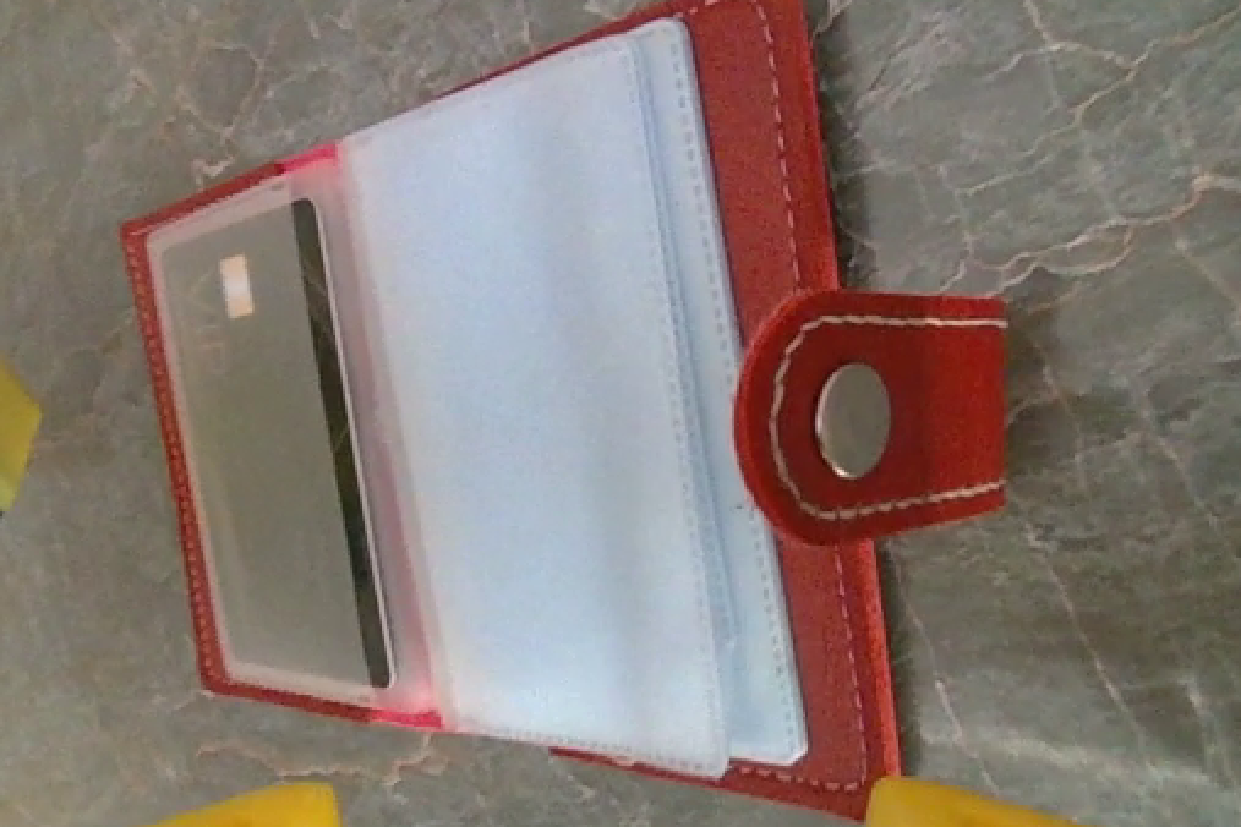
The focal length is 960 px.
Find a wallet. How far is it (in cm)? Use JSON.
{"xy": [547, 441], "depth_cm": 13.6}
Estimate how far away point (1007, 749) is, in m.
0.114
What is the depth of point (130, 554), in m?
0.244
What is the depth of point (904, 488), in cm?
8.6
